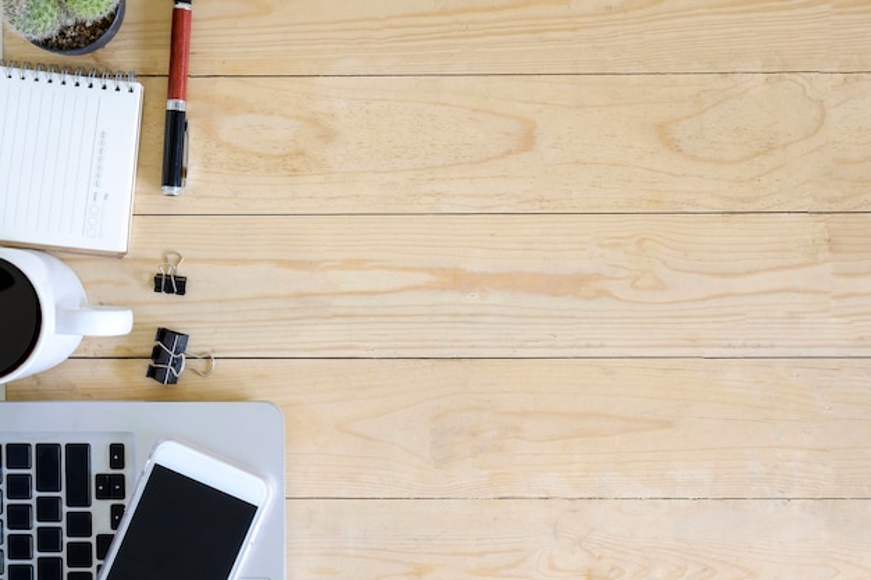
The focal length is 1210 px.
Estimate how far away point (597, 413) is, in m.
0.799
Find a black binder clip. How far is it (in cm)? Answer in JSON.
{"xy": [173, 358], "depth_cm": 78.3}
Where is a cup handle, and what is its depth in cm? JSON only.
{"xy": [95, 321], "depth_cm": 71.6}
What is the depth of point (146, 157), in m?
0.795
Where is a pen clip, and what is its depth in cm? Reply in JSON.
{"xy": [185, 155], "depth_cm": 79.5}
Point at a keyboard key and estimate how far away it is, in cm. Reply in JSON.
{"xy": [78, 474], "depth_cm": 75.8}
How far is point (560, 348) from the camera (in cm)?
79.9
